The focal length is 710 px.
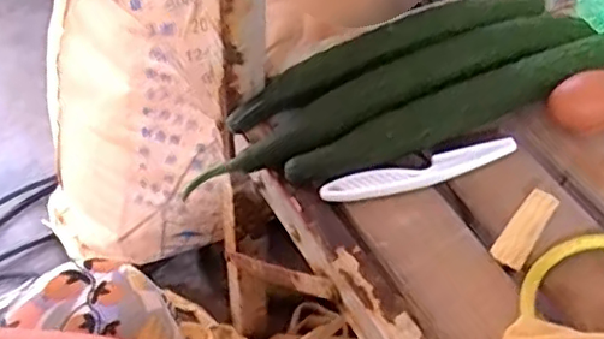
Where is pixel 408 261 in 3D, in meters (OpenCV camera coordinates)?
(0.063, 0.055, 0.421)

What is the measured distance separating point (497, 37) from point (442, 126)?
93 millimetres

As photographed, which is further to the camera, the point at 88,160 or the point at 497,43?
the point at 88,160

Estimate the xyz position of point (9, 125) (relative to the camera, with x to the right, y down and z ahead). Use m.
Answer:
(-0.390, -0.058, 0.955)

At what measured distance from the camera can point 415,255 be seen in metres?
0.425

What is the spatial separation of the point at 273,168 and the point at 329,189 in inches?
1.55

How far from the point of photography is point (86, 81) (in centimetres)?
70.1

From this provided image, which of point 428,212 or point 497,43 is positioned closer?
point 428,212

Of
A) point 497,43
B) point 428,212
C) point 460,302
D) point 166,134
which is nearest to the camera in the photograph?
point 460,302

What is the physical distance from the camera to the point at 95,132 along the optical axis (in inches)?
27.88

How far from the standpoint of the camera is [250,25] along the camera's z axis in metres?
0.446

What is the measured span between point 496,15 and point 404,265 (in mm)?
220

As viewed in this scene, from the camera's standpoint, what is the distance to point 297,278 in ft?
1.587

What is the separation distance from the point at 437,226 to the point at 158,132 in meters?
0.336

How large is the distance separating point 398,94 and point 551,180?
0.377ft

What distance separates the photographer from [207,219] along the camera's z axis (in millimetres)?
744

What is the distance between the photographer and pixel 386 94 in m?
0.468

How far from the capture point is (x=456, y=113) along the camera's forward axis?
1.521 feet

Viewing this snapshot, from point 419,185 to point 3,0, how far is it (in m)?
0.878

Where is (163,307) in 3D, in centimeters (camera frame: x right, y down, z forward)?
(-6.2, 6.2, 32.0)

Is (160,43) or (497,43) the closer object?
(497,43)

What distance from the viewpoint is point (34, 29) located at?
3.467 feet

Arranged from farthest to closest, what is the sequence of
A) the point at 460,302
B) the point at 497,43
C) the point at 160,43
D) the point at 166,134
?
the point at 166,134, the point at 160,43, the point at 497,43, the point at 460,302
